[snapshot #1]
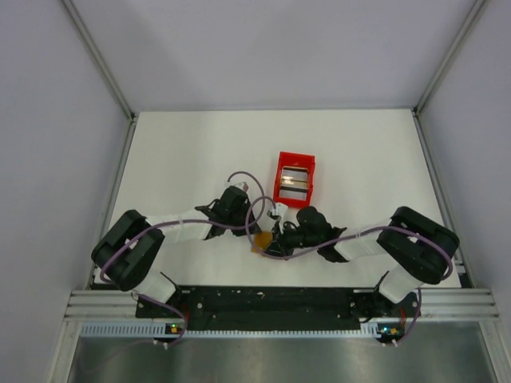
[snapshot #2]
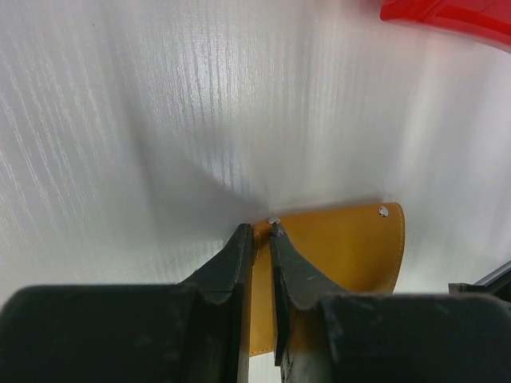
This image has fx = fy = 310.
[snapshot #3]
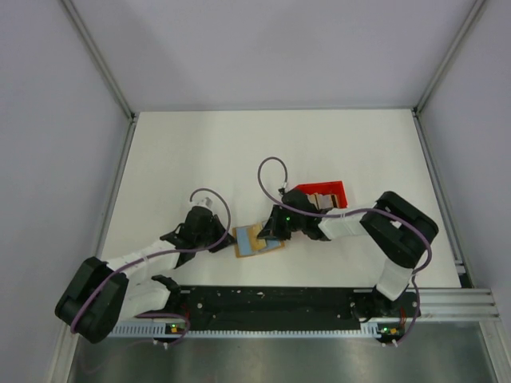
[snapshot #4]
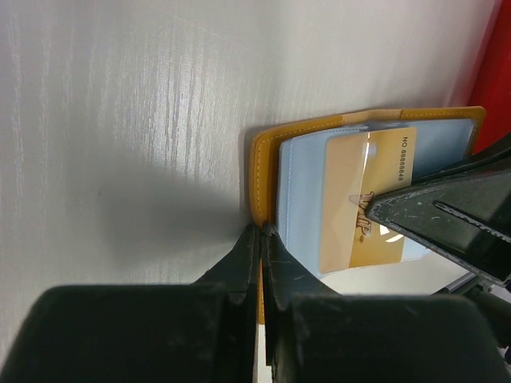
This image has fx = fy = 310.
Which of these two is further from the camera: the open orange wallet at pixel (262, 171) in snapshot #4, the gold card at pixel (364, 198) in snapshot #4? gold card
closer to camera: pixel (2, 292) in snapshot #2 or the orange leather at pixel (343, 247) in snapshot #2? pixel (2, 292) in snapshot #2
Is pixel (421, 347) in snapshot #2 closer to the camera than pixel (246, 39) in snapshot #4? yes
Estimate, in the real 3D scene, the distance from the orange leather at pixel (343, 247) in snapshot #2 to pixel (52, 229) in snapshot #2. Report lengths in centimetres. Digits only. 13.5
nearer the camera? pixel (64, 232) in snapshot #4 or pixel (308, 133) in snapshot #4 pixel (64, 232) in snapshot #4
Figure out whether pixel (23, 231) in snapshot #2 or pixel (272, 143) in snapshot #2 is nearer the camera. pixel (23, 231) in snapshot #2
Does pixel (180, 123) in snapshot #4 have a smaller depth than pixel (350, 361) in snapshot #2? no
